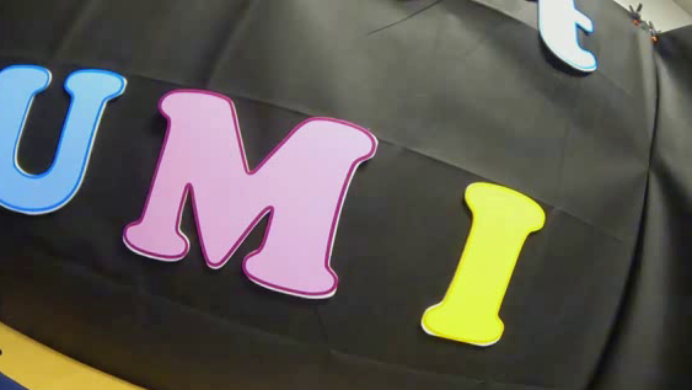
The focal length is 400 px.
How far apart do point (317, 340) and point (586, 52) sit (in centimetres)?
87.4

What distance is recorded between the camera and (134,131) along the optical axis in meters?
0.57

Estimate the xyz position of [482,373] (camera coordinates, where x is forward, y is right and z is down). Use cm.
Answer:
(61.3, 25.1, 35.8)

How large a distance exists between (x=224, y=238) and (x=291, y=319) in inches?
7.09

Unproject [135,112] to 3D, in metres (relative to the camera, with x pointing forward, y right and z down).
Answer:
(0.574, -0.342, -0.167)

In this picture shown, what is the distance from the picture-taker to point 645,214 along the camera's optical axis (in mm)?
678

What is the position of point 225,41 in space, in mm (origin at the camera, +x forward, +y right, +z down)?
(603, -200, -303)

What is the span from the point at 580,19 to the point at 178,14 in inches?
33.29

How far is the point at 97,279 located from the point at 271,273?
0.30m

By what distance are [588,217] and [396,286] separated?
412 millimetres

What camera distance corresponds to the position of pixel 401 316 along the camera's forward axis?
60.5 cm

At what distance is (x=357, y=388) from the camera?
593 millimetres

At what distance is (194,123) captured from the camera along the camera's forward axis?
1.897 feet

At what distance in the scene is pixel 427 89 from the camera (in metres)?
0.64

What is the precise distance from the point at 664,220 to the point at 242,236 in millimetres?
853

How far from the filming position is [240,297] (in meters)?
0.58

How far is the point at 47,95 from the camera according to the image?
54.4 cm

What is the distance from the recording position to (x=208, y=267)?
575mm
